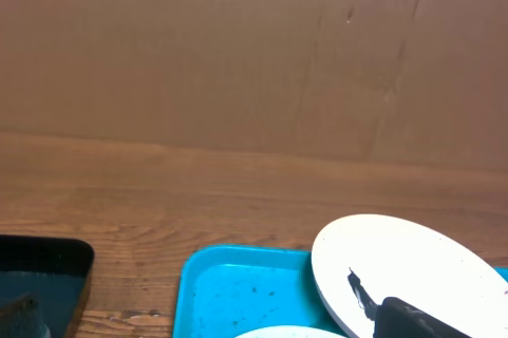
Q: Along the approach direction, how far is the white plate located at (413, 265) past the fingertips in cm? Reply in plain English.
A: The white plate located at (413, 265) is 21.5 cm ahead.
Q: Gripper needs to go left or right to reach the tray located at (248, 290)? Reply in plain English.
A: The answer is right.
Q: If you want to line up with the white plate located at (413, 265), is it a left or a right move? Reply in plain English.
A: Looks like right.
Q: How far must I push the gripper forward so the fingertips line up with the tray located at (248, 290) in cm? Reply in plain English.
A: Approximately 17.9 cm.
